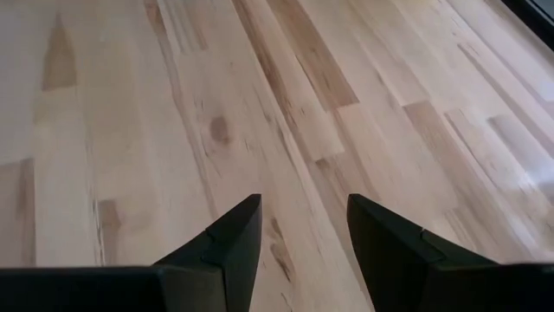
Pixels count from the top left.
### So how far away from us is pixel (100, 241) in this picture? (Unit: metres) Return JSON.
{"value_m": 0.213}

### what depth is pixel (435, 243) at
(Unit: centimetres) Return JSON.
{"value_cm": 6.6}

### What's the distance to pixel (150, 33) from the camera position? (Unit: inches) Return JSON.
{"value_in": 12.4}

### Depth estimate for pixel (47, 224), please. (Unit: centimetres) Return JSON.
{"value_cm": 21.4}

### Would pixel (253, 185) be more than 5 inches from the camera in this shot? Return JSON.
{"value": true}

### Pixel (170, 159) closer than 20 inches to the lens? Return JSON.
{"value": true}

